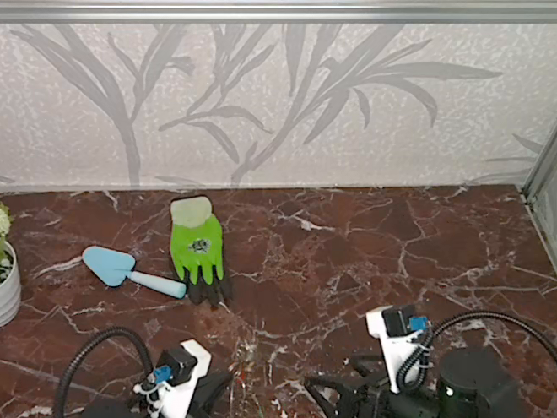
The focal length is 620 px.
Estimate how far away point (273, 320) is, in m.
1.044
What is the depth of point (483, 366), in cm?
59.6
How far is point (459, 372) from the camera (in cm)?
59.4
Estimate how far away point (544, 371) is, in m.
0.981
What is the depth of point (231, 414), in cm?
74.5
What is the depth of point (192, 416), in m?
0.656
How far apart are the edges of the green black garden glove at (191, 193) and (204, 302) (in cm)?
23.4
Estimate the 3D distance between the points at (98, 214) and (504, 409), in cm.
82.2
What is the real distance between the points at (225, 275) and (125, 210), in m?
0.261
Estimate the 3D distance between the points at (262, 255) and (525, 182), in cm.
57.3
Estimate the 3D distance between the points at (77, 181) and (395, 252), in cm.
63.9
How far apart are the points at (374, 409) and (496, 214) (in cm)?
69.7
